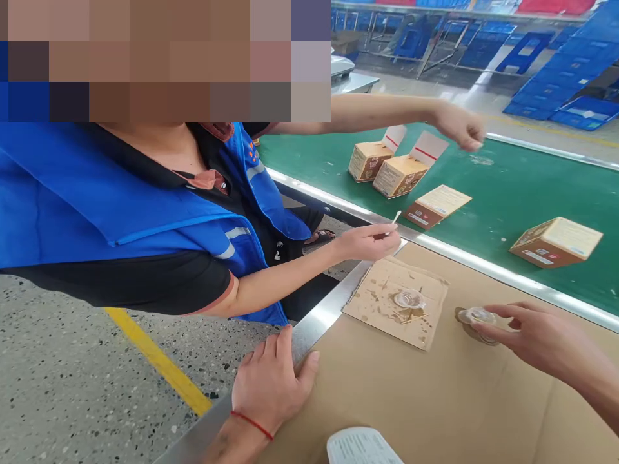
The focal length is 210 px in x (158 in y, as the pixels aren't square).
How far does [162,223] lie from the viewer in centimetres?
18.1

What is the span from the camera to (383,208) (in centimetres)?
52.5

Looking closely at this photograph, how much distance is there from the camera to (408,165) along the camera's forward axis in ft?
1.581

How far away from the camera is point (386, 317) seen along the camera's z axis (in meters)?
0.353

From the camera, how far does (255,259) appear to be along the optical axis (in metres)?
0.360

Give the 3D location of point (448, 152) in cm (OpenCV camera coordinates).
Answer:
(43.8, -33.3, 68.7)

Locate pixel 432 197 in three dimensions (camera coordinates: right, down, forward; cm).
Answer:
(26.4, -9.7, 46.1)

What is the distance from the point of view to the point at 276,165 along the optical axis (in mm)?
626

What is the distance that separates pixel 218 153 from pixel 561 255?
64.5 centimetres

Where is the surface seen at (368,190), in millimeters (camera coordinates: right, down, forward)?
(157, -146, 564)

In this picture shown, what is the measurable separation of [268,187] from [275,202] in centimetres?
5.2

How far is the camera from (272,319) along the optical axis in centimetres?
51.9

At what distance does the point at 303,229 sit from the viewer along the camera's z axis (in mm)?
699

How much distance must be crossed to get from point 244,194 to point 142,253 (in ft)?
0.681

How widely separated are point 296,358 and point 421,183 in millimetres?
610

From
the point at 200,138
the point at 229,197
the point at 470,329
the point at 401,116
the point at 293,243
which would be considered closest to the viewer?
the point at 200,138

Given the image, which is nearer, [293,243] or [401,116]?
[401,116]

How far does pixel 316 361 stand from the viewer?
0.988ft

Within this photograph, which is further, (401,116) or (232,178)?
(401,116)

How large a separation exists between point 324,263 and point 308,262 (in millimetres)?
26

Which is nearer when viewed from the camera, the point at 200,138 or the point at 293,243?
the point at 200,138

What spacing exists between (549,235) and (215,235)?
0.592 meters

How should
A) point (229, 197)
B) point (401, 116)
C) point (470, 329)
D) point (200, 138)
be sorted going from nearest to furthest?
point (200, 138)
point (229, 197)
point (470, 329)
point (401, 116)
